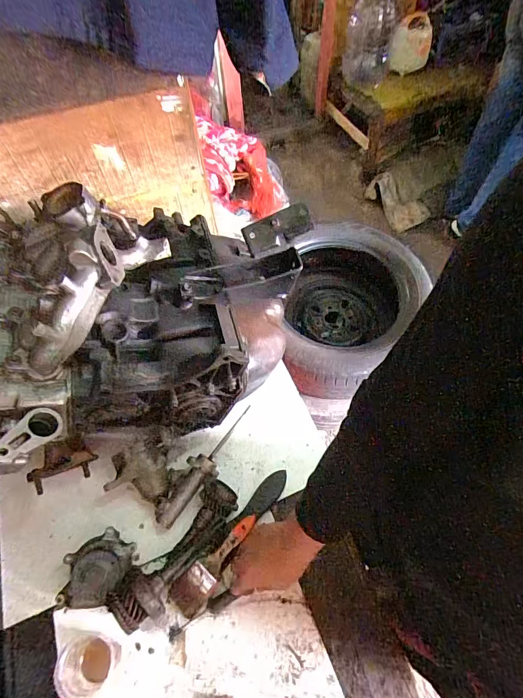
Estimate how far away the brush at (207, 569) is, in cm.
56.6
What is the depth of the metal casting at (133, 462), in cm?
62.7
